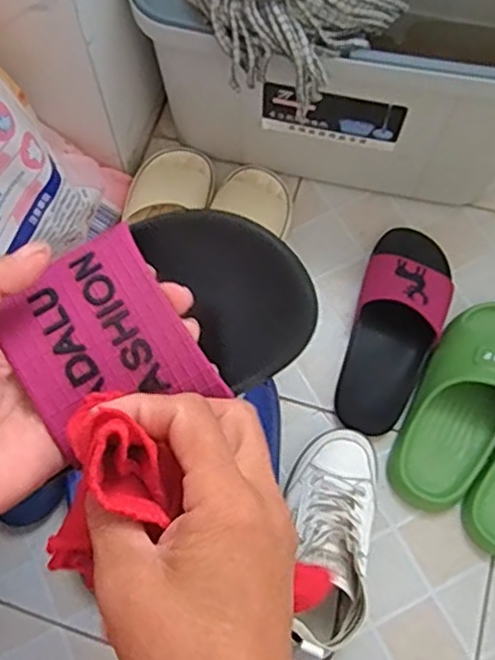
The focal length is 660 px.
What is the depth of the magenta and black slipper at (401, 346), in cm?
73.2
